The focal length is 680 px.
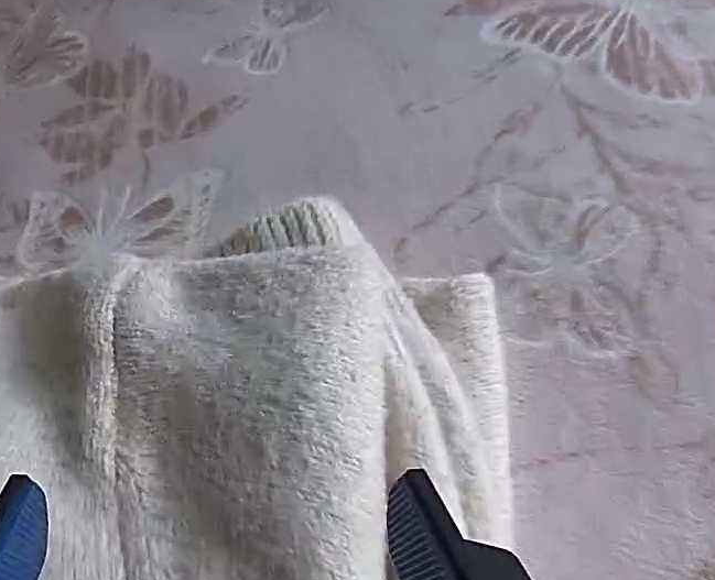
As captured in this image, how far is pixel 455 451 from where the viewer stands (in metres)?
0.181

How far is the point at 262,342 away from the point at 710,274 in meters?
0.159

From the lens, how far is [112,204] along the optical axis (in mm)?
323

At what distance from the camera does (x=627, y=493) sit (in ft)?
0.635

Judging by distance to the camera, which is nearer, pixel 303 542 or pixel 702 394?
pixel 303 542

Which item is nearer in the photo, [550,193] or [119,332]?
[119,332]

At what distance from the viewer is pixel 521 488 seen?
20.4 centimetres

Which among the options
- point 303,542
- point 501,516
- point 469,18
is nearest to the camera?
point 303,542

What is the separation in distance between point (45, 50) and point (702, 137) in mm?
410

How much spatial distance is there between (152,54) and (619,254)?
0.942ft

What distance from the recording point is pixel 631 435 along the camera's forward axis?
0.662 feet

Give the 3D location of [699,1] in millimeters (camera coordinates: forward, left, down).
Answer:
(288, -177, -141)

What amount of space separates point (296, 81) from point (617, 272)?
18.2 centimetres

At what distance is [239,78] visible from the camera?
34.3 cm

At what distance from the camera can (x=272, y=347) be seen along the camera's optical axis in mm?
180

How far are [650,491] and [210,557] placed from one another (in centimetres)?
13.2

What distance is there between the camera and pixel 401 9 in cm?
33.6

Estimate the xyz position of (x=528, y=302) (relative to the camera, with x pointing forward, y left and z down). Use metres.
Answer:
(0.236, -0.060, 0.004)

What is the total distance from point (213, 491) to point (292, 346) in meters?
0.043

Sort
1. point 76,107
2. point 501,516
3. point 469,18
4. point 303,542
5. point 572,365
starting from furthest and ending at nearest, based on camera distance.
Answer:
point 76,107, point 469,18, point 572,365, point 501,516, point 303,542

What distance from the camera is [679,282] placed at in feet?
0.732

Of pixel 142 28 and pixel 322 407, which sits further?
pixel 142 28

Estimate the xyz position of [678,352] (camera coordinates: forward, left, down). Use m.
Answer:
(0.211, -0.109, 0.019)
